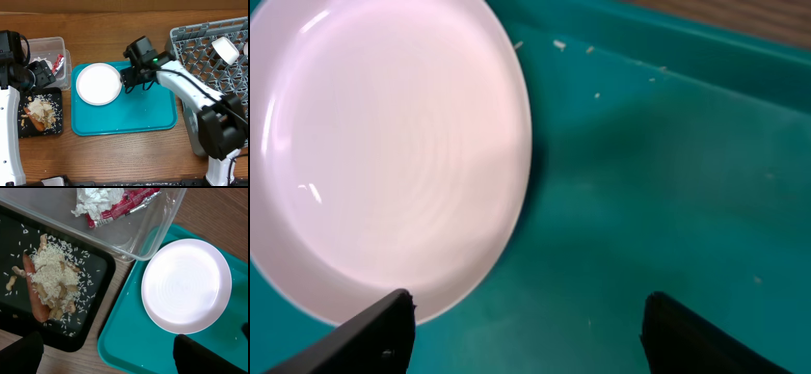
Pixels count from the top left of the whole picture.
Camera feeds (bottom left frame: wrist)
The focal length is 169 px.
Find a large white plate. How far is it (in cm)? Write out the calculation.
Pixel: (186, 286)
Edge pixels: (152, 320), (220, 253)
Size in pixels = √((220 - 152)² + (320 - 253)²) = 95 px
Real size ≈ 18.6 cm
Depth = focal length · real size / size in pixels = 169 · 18.6 / 95 = 33.1 cm
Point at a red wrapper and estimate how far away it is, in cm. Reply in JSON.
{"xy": [119, 208], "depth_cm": 28.8}
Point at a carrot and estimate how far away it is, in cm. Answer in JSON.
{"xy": [36, 304], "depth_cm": 29.0}
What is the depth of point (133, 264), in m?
0.330
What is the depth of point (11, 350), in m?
0.069
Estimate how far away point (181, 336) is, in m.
0.089
